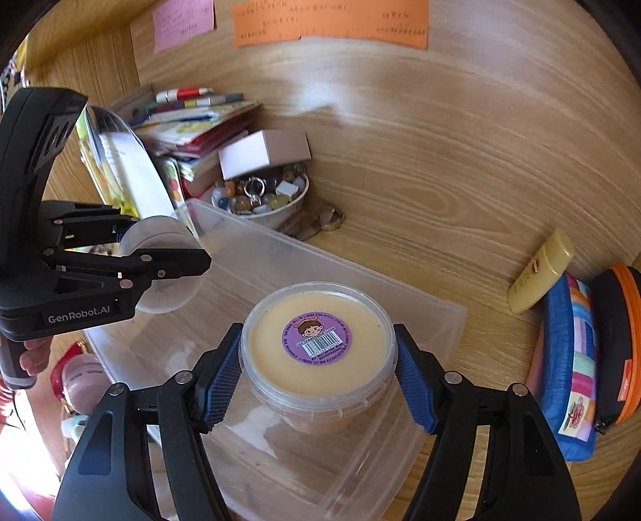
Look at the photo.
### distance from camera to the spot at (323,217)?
29.1 centimetres

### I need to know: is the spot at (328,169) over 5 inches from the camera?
Yes

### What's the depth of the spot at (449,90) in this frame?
14.8 centimetres

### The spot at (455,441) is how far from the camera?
4.5 centimetres

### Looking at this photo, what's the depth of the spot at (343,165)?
25.8 centimetres

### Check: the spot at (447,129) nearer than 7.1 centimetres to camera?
No

